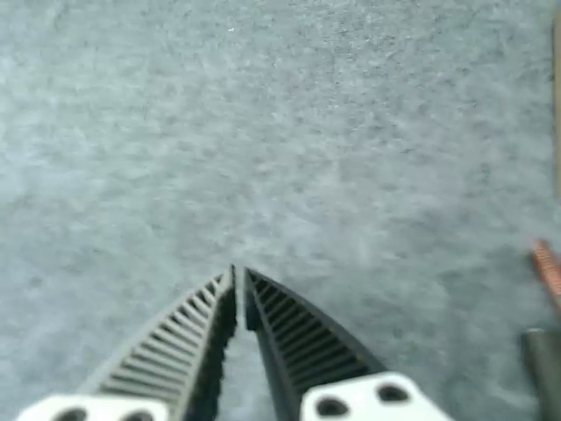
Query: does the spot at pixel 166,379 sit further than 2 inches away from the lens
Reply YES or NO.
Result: YES
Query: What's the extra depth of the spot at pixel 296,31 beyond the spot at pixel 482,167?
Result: 2.0 inches
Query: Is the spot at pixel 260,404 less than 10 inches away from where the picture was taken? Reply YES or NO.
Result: YES
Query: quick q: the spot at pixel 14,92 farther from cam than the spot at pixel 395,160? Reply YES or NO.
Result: YES
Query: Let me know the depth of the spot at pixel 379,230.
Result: 6.9 inches
